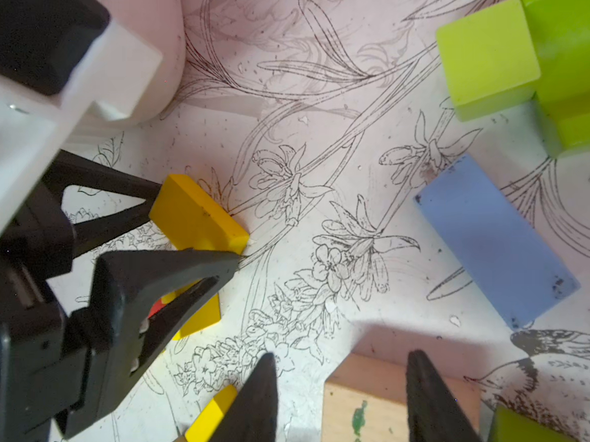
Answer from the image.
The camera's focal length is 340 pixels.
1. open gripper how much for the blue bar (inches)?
1.1
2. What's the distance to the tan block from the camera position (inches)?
5.3
